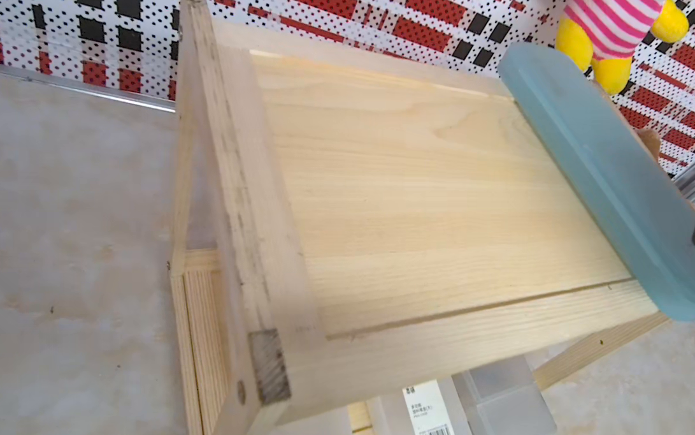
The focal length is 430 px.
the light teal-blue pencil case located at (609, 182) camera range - 9.8 inches
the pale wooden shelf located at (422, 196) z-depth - 8.2 inches
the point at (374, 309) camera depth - 6.3 inches
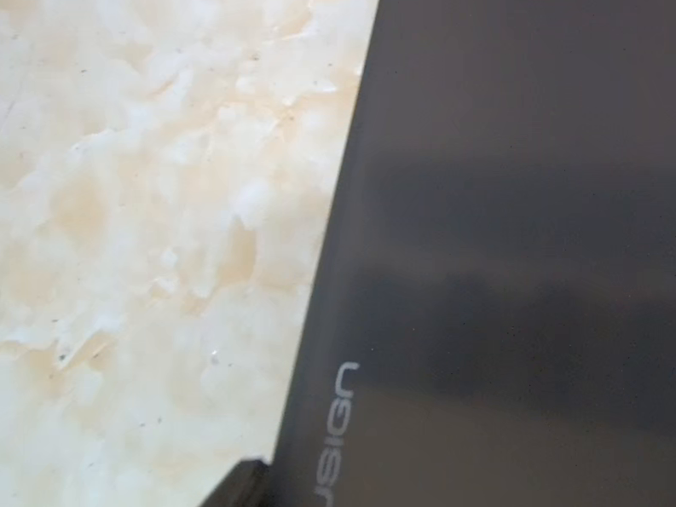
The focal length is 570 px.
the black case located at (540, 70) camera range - 3.9 inches
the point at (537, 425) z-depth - 3.3 inches
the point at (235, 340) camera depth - 8.3 inches
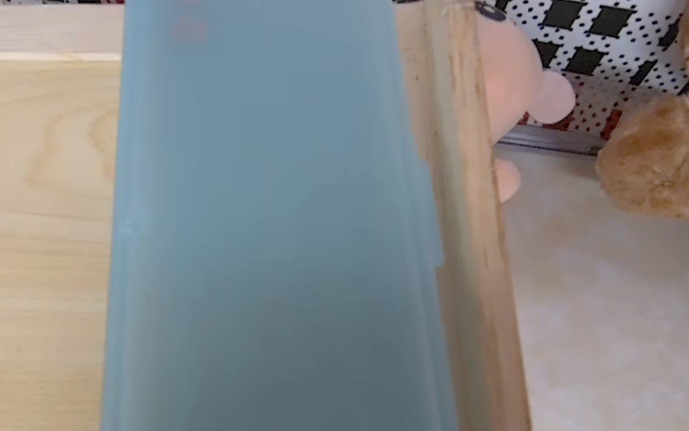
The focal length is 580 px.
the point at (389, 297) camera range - 5.5 inches
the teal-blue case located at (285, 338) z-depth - 5.1 inches
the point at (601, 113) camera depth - 19.3 inches
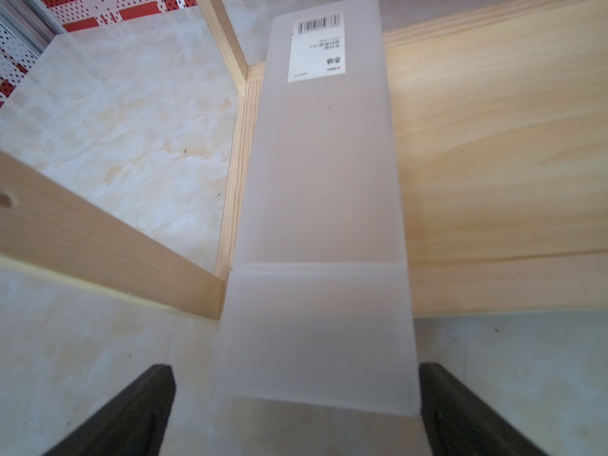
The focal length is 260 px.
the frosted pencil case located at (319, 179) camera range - 4.8 inches
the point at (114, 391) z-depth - 5.9 inches
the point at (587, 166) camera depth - 5.1 inches
